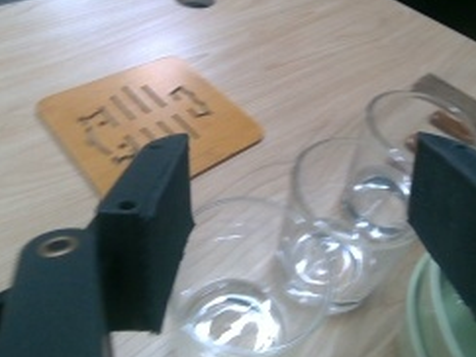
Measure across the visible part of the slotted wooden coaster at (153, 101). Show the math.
Physical size ≈ 14.0 cm
Edges: (70, 153), (230, 100)
Size in pixels = √((230 − 70)² + (153 − 100)²) = 169 px
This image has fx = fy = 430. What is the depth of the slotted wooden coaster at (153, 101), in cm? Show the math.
Depth = focal length × physical size ÷ size in pixels = 430 × 14.0 ÷ 169 = 35.6 cm
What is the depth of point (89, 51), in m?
0.412
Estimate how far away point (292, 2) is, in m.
0.547
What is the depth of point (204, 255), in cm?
26.8
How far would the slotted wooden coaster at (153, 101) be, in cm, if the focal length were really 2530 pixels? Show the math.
Depth = focal length × physical size ÷ size in pixels = 2530 × 14.0 ÷ 169 = 209.6 cm
